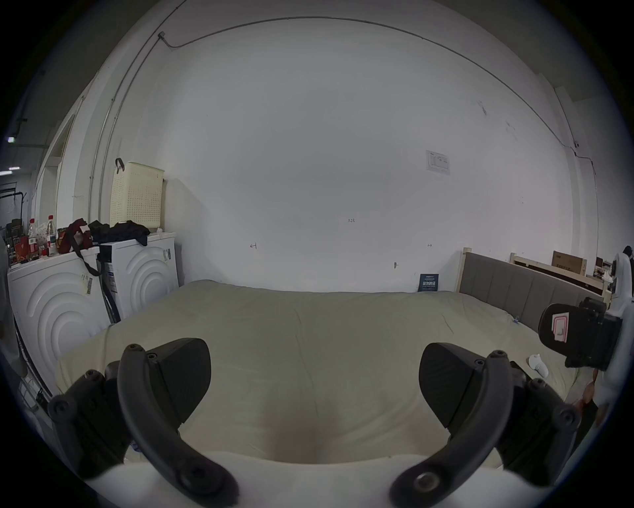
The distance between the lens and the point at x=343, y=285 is 1.253 metres.
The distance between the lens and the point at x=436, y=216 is 1.185 metres.
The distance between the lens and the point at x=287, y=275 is 1.241 metres.
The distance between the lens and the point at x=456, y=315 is 0.795 metres.
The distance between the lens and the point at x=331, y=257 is 1.226 metres.
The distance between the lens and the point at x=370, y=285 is 1.256 metres.
